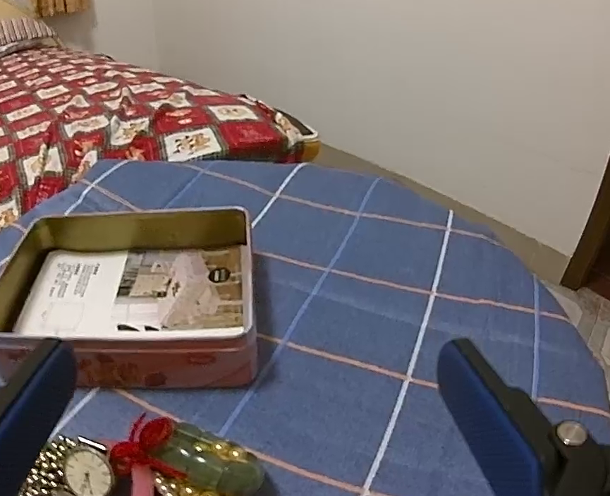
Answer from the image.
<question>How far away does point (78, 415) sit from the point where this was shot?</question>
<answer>Approx. 23.7 centimetres</answer>
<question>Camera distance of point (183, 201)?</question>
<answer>Approx. 43.5 centimetres</answer>
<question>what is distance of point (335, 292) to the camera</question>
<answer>Approx. 34.7 centimetres</answer>
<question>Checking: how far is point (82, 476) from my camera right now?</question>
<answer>Approx. 18.5 centimetres</answer>
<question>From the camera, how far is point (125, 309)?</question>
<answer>Approx. 31.7 centimetres</answer>
